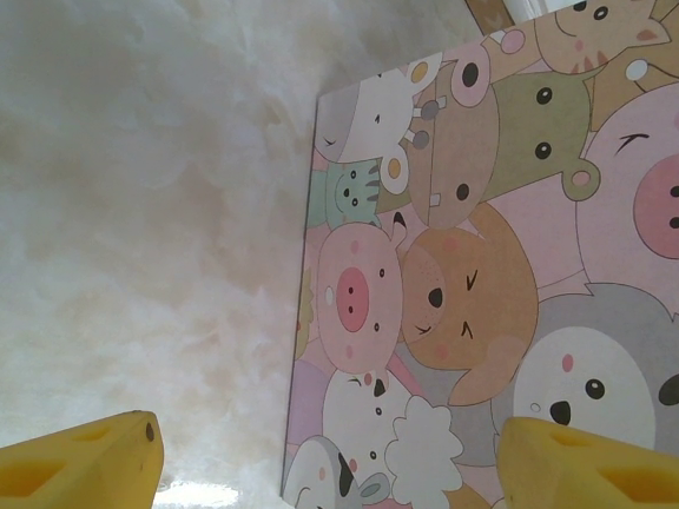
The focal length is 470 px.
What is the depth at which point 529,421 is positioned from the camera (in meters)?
0.09

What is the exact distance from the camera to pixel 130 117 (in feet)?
0.59

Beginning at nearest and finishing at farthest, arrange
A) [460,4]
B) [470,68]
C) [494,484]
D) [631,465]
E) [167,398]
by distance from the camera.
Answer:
[631,465], [494,484], [470,68], [167,398], [460,4]

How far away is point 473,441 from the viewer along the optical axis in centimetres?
15.7

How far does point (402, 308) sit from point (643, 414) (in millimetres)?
87

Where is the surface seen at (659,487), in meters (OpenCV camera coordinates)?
(0.048, 0.035, 0.070)

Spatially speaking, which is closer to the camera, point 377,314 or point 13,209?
point 13,209

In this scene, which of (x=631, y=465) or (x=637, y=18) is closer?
(x=631, y=465)

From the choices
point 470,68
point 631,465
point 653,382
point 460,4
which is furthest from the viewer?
point 460,4

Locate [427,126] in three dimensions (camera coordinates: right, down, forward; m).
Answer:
(0.034, -0.050, 0.184)

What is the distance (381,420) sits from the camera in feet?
0.62

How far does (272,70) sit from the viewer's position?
224 millimetres

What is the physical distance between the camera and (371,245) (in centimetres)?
20.2

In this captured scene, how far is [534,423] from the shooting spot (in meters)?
0.09

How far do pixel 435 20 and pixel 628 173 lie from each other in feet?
0.72

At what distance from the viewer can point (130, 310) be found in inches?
7.18

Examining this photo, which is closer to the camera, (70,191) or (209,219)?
(70,191)

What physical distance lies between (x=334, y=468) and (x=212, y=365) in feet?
0.24

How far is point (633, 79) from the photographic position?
12.9cm

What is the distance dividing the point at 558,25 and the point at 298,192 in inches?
5.21

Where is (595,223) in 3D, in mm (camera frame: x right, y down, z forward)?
(73, -9, 133)

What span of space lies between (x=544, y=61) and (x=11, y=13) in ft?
0.58

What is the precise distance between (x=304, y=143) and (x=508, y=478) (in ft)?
0.61
